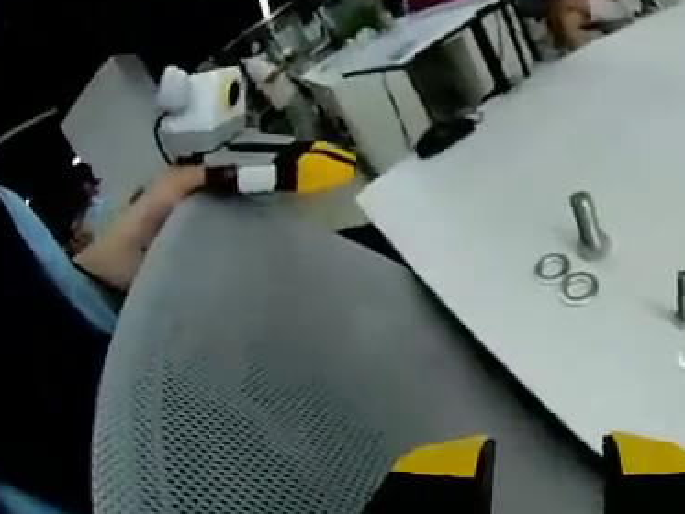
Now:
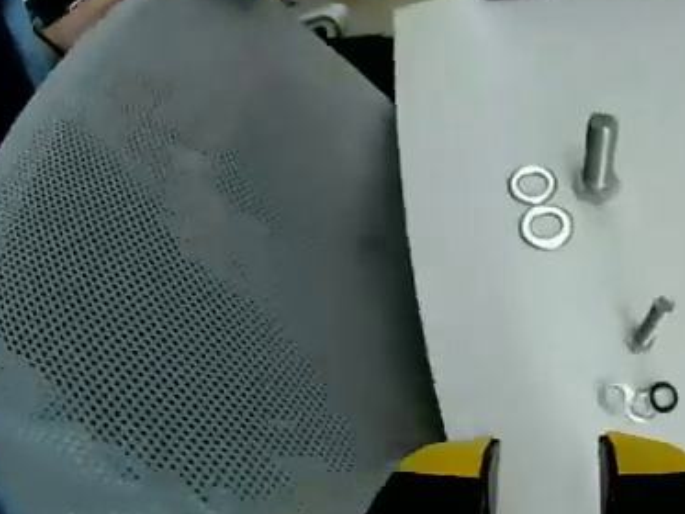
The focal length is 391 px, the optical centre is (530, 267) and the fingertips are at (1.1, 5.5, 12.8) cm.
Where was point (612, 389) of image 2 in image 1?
[684, 354]
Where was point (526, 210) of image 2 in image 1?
[556, 286]
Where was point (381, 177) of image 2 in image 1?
[432, 317]
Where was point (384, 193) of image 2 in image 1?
[442, 328]
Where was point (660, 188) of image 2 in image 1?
[636, 224]
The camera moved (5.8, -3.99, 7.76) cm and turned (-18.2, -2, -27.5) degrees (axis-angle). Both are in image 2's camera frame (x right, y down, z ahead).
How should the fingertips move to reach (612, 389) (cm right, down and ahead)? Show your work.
In image 1: (684, 354)
Lens distortion: too large to triangulate
Estimated depth: about 21.7 cm
Right of the camera: about 4.7 cm
Down from the camera: about 7.1 cm
From the fingertips = (right, down, depth) - fingertips = (4.7, 7.1, 21.7) - (1.1, 5.5, 12.8) = (3.6, 1.6, 8.9) cm
Between the fingers? no
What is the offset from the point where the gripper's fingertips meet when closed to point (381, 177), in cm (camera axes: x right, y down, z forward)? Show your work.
In image 1: (432, 317)
Lens distortion: too large to triangulate
Estimated depth: about 31.4 cm
Right of the camera: about -13.0 cm
Down from the camera: about -7.9 cm
From the fingertips = (right, down, depth) - fingertips = (-13.0, -7.9, 31.4) - (1.1, 5.5, 12.8) = (-14.1, -13.4, 18.6) cm
Between the fingers? no
